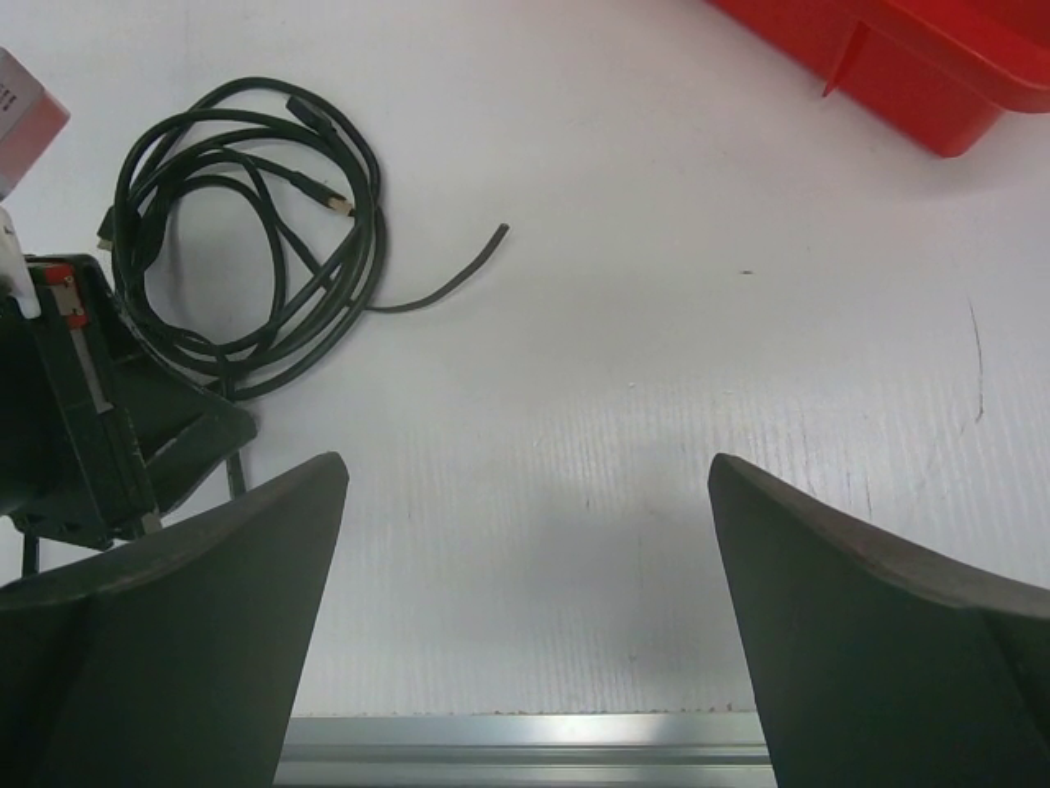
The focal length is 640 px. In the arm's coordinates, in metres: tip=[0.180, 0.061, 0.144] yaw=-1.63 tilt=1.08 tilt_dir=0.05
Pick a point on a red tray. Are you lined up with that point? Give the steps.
Red tray: at (939, 66)
Where the gripper would land if it went straight down: (586, 498)
Gap right in the image ≈ 0.132 m
Gap up in the image ≈ 0.143 m
Image right, in the arm's axes = (cos(yaw), sin(yaw)) = (cos(-1.63), sin(-1.63)) = (-0.059, -0.998)
Image up, in the arm's axes = (-sin(yaw), cos(yaw)) = (0.998, -0.059)
Move = gap right * image right + gap up * image up = 0.132 * (-0.059, -0.998) + 0.143 * (0.998, -0.059) = (0.135, -0.140) m
New position = tip + move = (0.180, 0.061) + (0.135, -0.140) = (0.315, -0.079) m
Length of the move = sqrt(0.135^2 + (-0.140)^2) = 0.194 m
Lined up (within 0.02 m)? 0.194 >= 0.02, so no
